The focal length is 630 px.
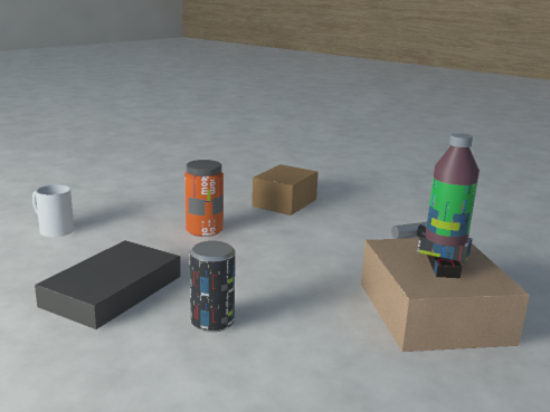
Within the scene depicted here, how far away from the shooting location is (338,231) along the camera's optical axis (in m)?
1.298

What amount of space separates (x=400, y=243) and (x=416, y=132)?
120.2 cm

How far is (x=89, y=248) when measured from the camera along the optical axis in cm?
117.5

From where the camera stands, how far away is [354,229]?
1313 mm

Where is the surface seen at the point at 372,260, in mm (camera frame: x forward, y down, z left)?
(1009, 88, -157)

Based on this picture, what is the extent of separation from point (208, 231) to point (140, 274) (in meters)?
0.266

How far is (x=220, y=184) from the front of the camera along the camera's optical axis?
4.020 feet

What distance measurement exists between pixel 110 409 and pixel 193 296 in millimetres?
212

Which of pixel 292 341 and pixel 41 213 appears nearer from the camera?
pixel 292 341

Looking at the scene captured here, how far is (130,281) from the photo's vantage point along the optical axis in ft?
3.170

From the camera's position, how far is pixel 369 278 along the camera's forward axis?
1.028 metres

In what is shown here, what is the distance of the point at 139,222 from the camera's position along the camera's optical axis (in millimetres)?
1305

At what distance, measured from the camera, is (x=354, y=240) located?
1.257 metres

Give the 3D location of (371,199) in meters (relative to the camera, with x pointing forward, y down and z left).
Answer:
(1.496, -0.016, -0.229)

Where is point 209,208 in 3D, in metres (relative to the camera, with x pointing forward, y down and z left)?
(1.222, 0.004, 0.128)

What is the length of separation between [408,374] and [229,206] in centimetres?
68.6

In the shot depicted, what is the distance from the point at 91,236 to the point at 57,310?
310 mm

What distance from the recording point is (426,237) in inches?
37.20

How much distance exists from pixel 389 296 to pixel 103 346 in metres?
0.421
